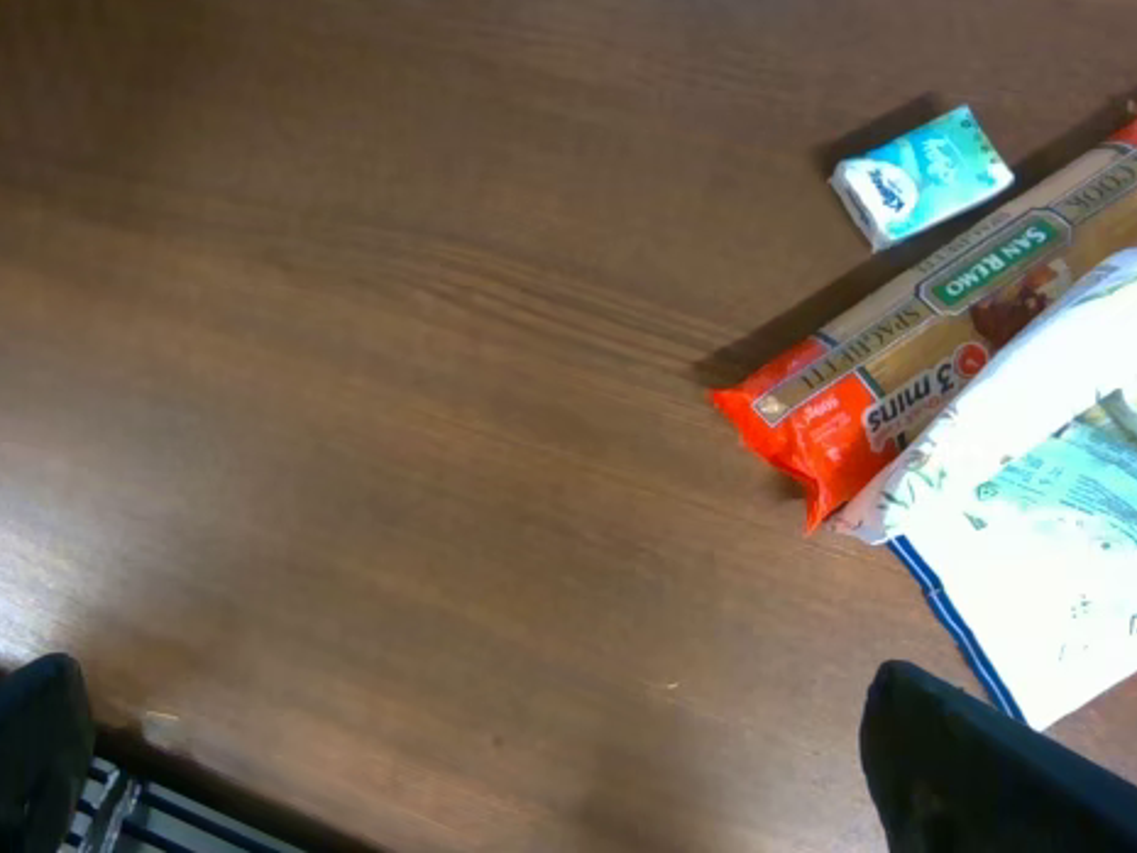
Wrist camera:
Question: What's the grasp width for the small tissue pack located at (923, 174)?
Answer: 5.3 cm

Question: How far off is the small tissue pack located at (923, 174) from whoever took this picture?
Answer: 42.6 cm

